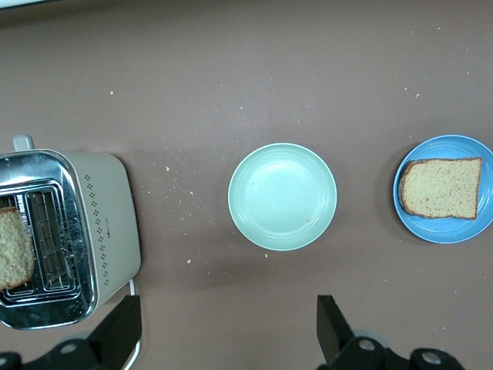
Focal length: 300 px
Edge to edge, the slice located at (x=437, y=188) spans 14 centimetres.
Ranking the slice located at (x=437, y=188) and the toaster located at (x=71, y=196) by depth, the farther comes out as the slice.
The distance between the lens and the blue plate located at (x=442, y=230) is 56 centimetres.
